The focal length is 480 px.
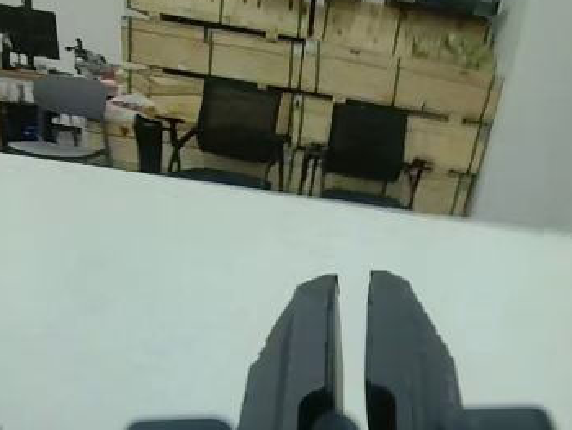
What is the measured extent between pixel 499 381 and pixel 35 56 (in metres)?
3.877

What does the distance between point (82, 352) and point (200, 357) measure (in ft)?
0.165

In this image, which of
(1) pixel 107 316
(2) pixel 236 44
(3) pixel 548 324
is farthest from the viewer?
(2) pixel 236 44

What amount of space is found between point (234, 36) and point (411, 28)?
99.8 cm

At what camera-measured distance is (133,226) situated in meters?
0.439

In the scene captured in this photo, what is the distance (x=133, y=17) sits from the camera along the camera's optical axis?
307.5 cm

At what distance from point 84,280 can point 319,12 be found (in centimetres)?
288.1

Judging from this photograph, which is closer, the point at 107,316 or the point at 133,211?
the point at 107,316

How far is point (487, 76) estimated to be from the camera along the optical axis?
2760mm

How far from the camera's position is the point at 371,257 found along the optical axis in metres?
0.434

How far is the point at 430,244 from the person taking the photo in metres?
0.503

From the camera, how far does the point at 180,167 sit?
2.746 m

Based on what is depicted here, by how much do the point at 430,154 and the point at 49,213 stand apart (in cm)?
260.8

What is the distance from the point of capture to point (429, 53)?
2.926 metres

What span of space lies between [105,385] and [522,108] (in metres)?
2.703

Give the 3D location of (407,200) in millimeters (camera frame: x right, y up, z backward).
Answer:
(692, 88, -2758)

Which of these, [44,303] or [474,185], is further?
[474,185]

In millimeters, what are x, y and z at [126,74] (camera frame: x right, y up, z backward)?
(-892, 778, -3106)

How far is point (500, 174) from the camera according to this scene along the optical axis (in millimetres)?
2574

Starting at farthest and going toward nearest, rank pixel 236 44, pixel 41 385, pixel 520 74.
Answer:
pixel 236 44 → pixel 520 74 → pixel 41 385

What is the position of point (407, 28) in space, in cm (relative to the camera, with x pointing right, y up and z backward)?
(70.2, 104.9, -292.8)

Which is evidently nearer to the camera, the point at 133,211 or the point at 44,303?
the point at 44,303

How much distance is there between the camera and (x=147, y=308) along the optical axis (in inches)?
10.91
